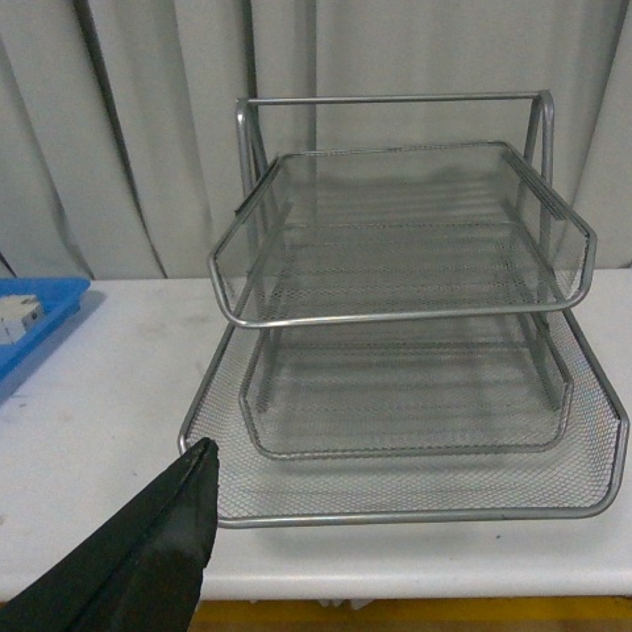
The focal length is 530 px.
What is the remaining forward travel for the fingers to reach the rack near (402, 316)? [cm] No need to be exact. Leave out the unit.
22

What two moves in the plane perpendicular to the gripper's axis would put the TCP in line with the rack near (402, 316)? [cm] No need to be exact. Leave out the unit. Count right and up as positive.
[1, -10]

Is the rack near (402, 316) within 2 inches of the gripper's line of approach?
no

